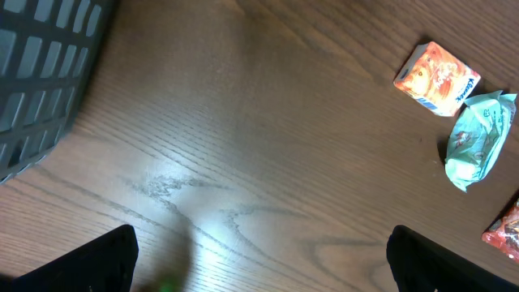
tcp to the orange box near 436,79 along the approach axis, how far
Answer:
Approximately 21.2 centimeters.
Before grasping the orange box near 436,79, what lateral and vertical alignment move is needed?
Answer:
Correction is 18.8 centimeters to the right and 1.3 centimeters up.
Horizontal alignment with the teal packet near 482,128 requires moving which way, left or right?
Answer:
Right, I think.
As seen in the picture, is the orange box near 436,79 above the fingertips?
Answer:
Yes.
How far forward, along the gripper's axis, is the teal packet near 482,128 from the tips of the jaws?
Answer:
About 21.3 centimeters.
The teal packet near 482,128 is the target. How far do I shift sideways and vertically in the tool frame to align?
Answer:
In the end effector's frame, pointing the fingers straight at the teal packet near 482,128 calls for a shift of 25.8 centimeters to the right and 4.3 centimeters down.
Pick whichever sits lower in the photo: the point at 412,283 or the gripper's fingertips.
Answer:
In the photo, the point at 412,283 appears lower than the gripper's fingertips.
